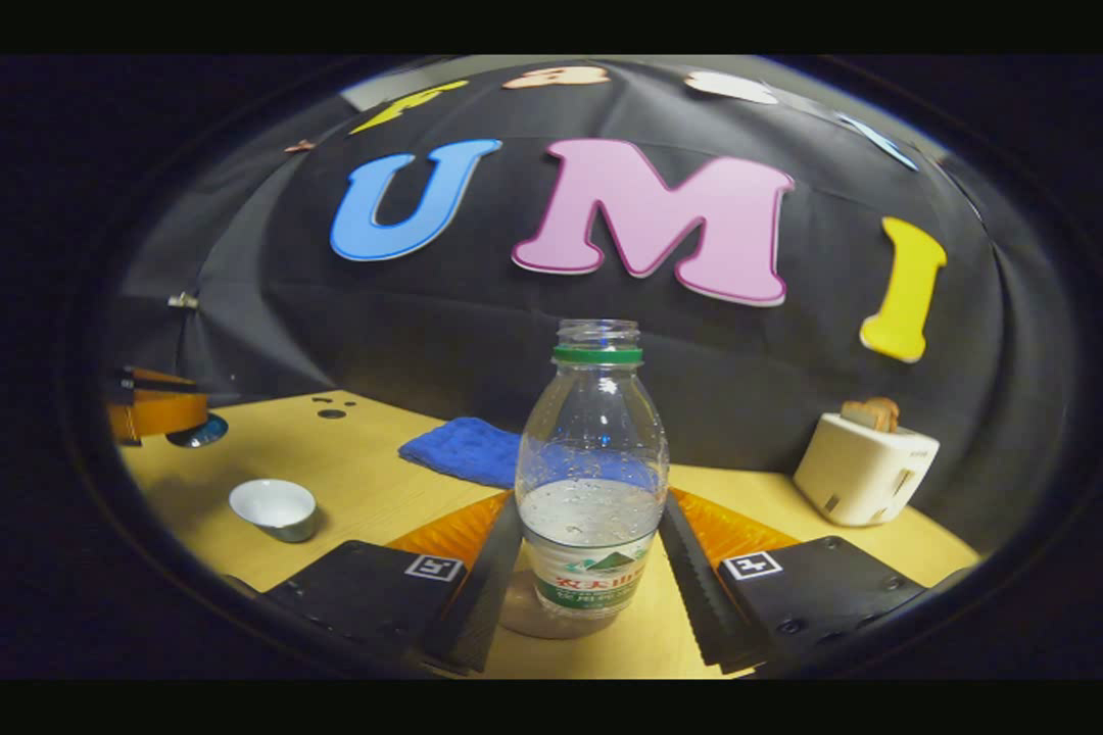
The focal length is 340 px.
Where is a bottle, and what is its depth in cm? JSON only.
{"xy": [594, 452], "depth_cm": 11.7}
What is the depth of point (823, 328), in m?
0.50
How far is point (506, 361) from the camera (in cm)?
59.9
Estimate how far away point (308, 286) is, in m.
0.51
